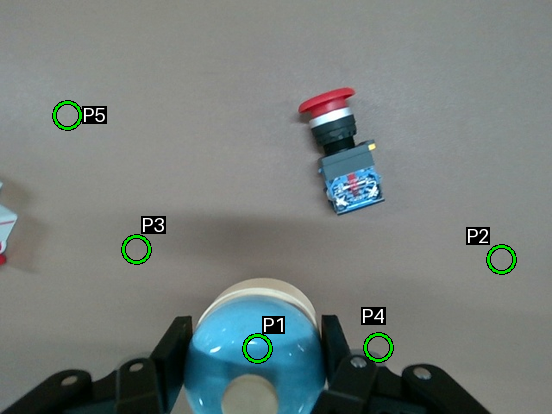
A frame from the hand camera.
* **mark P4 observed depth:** 256 millimetres.
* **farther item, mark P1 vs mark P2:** Mark P2.
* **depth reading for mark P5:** 252 millimetres.
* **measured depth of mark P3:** 261 millimetres.
